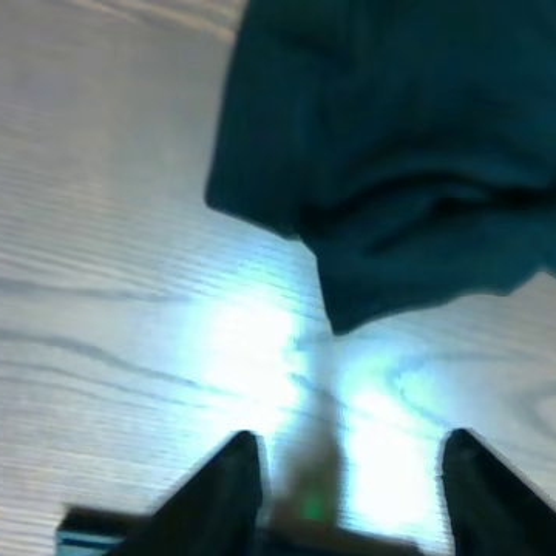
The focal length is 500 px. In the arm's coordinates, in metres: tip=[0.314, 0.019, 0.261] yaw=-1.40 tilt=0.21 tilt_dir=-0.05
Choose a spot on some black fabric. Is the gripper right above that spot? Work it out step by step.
Black fabric: at (481, 141)
Spot straight below the gripper: (333, 232)
Gap right in the picture ≈ 0.099 m
Gap up in the picture ≈ 0.063 m
Picture right, in the arm's axes = (cos(yaw), sin(yaw)) = (cos(-1.40), sin(-1.40)) = (0.170, -0.985)
Picture up, in the arm's axes = (-sin(yaw), cos(yaw)) = (0.985, 0.170)
Move = gap right × picture right + gap up × picture up = 0.099 × (0.170, -0.985) + 0.063 × (0.985, 0.170) = (0.079, -0.087) m
Target = tip + move = (0.314, 0.019) + (0.079, -0.087) = (0.393, -0.068) m
Length of the move = √(0.079² + (-0.087)²) = 0.118 m
Lined up (within 0.02 m)? 0.118 ≥ 0.02, so no
